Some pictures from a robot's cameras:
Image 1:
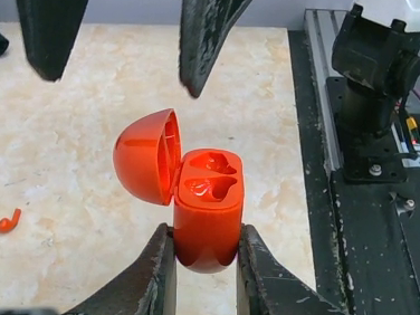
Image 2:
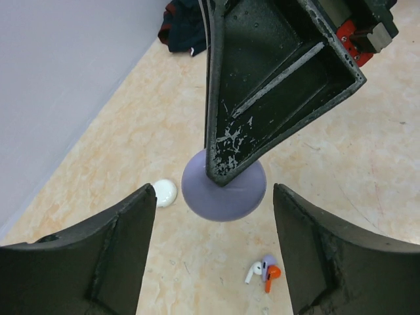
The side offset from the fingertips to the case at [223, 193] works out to 0.4 cm to the right.
